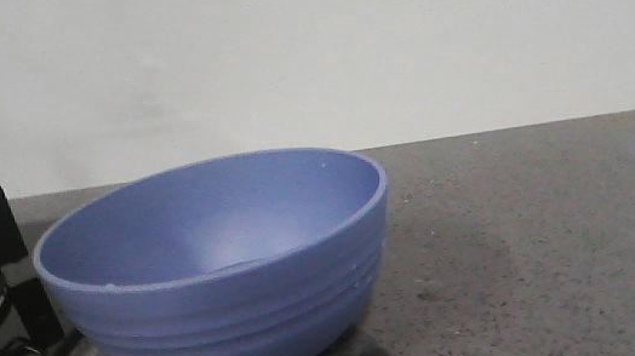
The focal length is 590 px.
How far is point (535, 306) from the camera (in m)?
0.277
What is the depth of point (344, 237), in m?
0.210
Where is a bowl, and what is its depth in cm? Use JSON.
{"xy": [166, 290], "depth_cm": 18.9}
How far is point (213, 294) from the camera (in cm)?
19.2
